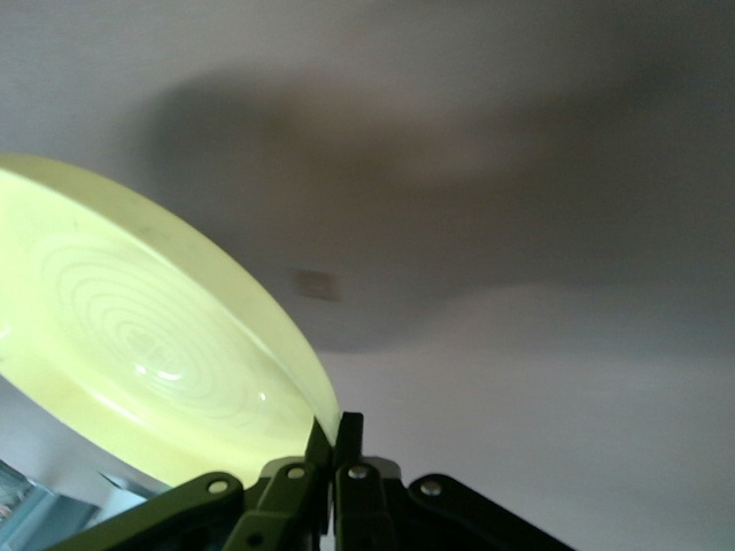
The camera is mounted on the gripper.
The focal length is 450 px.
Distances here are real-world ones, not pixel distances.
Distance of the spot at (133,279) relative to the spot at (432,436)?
It comes to 26.1 cm.
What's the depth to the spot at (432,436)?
34.2 cm or so.
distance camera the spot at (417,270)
About 23.9 cm from the camera.
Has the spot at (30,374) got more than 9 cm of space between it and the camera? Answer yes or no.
yes
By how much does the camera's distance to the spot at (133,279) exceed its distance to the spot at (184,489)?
It's 4.1 cm deeper.
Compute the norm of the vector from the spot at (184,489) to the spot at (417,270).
I get 15.8 cm.
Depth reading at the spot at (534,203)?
19.1 cm.
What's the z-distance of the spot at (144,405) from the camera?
That's 21.3 cm.
